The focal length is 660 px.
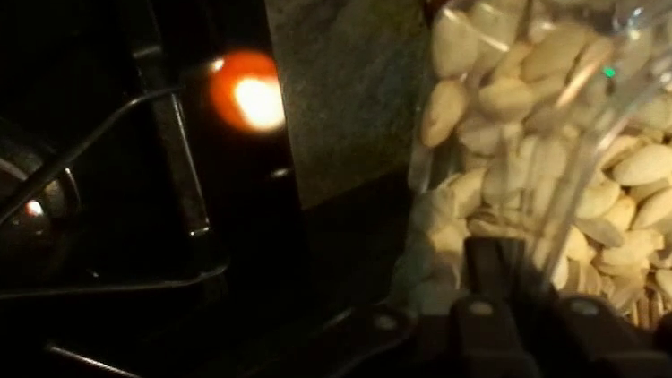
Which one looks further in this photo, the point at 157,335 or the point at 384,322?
the point at 157,335

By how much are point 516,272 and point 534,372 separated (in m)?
0.050

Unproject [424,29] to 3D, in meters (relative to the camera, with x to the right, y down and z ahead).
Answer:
(0.059, -0.106, 0.436)

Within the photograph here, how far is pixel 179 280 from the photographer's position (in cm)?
34.2

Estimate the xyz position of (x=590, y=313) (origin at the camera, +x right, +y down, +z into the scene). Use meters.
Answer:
(0.049, 0.024, 0.122)

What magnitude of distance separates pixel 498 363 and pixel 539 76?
80mm

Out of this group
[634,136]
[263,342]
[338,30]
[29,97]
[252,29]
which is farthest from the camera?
[263,342]

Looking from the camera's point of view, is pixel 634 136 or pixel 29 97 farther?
pixel 29 97

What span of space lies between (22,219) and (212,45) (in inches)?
4.94

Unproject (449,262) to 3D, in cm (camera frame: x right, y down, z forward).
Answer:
(2.8, 1.8, 16.0)

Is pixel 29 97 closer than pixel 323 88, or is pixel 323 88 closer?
pixel 29 97

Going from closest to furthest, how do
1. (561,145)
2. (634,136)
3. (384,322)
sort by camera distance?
(384,322), (561,145), (634,136)

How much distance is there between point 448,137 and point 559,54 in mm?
33

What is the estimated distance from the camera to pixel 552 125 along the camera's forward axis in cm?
15.0

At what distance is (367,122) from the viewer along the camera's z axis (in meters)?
0.446

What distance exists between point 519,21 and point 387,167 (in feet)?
1.047

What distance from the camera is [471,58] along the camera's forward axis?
16.0 centimetres

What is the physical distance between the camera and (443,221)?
165 millimetres

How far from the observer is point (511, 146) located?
15.6 centimetres

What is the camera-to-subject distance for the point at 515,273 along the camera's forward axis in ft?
0.477

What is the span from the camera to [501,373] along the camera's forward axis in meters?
0.096

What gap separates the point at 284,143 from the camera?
40.4cm

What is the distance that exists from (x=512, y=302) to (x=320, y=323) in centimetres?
38.0
